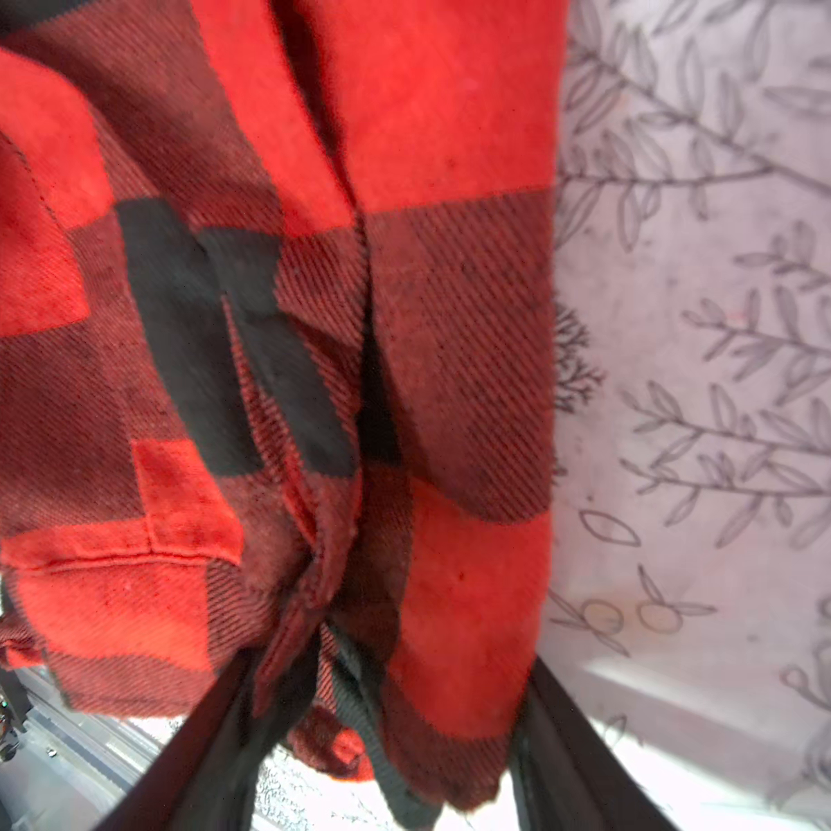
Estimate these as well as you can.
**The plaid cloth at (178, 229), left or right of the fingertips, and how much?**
left: 3.0 centimetres

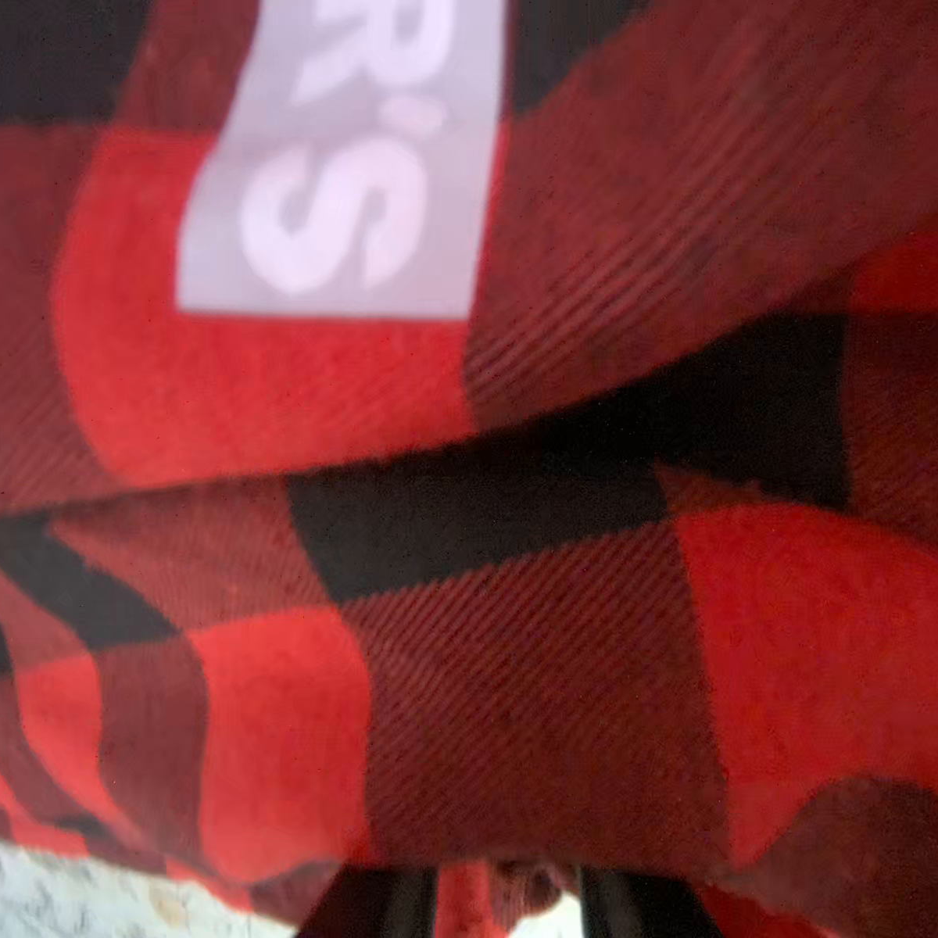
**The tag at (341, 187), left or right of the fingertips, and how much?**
left: 1.5 centimetres

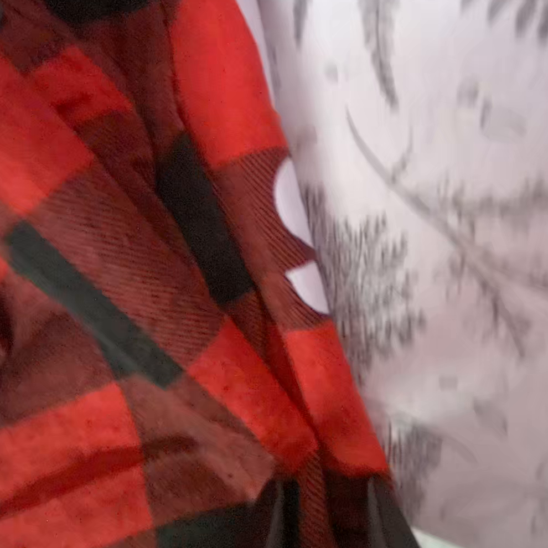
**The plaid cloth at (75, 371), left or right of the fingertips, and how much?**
left: 6.6 centimetres

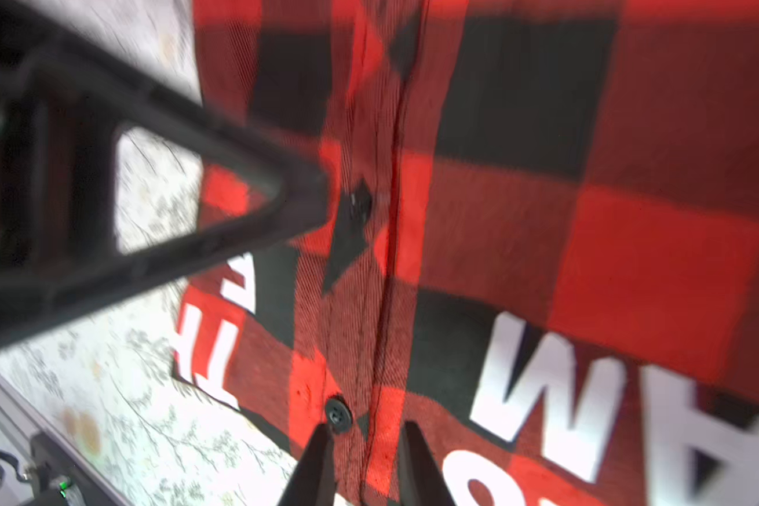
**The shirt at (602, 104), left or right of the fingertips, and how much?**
right: 6.1 centimetres

